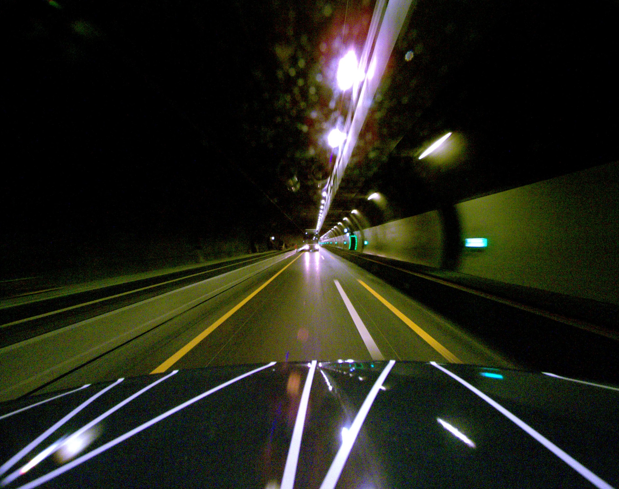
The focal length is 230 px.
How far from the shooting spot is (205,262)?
21.3m

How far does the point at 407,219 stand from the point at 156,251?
16.6m

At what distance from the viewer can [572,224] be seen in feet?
18.0

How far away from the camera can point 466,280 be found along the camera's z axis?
886 centimetres

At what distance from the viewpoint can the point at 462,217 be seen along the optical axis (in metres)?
9.59

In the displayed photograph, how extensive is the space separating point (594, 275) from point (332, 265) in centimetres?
1273

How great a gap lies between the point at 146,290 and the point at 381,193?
14.7 meters

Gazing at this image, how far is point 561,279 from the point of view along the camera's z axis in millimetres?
5722

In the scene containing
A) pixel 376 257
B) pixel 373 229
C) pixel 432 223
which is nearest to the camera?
pixel 432 223

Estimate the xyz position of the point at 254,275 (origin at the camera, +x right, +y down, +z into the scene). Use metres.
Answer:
(-2.66, 1.52, 11.43)

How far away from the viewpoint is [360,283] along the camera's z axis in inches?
362

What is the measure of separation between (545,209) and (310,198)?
29134 millimetres

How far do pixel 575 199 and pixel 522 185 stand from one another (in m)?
1.37

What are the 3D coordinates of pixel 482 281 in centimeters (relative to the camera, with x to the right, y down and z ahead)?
(636, 136, 831)

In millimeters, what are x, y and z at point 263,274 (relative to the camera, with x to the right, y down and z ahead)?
(-2451, 1650, 12686)

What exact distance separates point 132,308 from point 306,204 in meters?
34.0

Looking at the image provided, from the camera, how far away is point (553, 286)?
5.87 m

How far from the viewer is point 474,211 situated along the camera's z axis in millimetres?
8798

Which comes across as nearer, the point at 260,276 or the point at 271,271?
the point at 260,276

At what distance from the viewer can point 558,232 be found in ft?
19.2

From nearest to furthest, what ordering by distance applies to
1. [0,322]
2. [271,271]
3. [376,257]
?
[0,322] < [271,271] < [376,257]

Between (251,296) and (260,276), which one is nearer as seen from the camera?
(251,296)

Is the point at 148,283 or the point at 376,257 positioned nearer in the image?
the point at 148,283
